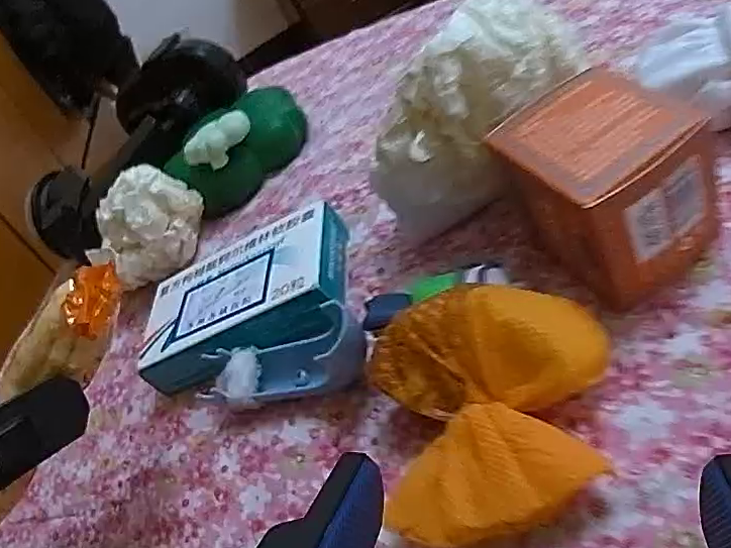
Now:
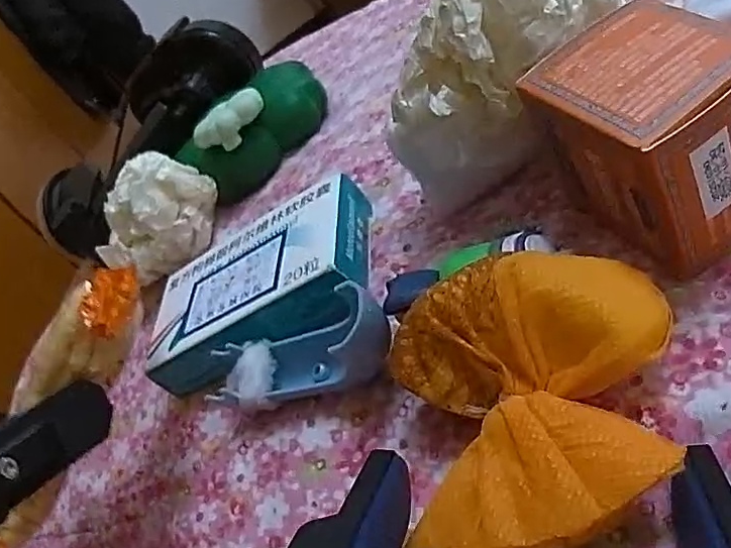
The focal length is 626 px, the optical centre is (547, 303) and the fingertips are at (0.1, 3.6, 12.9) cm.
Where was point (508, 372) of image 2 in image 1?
[472, 384]
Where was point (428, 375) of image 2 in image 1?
[402, 381]
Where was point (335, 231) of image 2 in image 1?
[319, 254]
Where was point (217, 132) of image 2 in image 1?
[206, 151]
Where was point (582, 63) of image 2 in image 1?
[542, 125]
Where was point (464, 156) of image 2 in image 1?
[437, 195]
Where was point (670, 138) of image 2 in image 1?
[610, 197]
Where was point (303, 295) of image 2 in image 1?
[289, 309]
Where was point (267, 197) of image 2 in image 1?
[250, 214]
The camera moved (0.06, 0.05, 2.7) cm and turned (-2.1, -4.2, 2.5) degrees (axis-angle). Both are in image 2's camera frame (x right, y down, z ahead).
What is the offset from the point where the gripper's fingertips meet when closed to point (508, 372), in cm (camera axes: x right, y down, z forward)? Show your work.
In image 1: (472, 384)
Lens distortion: too large to triangulate
Estimated depth: about 12.6 cm
Right of the camera = (x - centre x) * depth / focal length = (508 - 547) * 12.6 / 626 = -0.8 cm
Down from the camera = (y - centre y) * depth / focal length = (372 - 303) * 12.6 / 626 = 1.4 cm
From the fingertips = (right, down, depth) - fingertips = (-0.8, 1.4, 12.6) - (0.1, 3.6, 12.9) = (-0.9, -2.2, -0.3) cm
Is that point where the fingertips would close? no
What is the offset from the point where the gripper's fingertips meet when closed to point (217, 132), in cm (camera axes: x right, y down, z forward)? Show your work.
In image 1: (206, 151)
Lens distortion: too large to triangulate
Estimated depth: about 24.7 cm
Right of the camera: about -14.9 cm
Down from the camera: about -7.7 cm
From the fingertips = (right, down, depth) - fingertips = (-14.9, -7.7, 24.7) - (0.1, 3.6, 12.9) = (-15.0, -11.3, 11.8) cm
Is that point where the fingertips would close? no
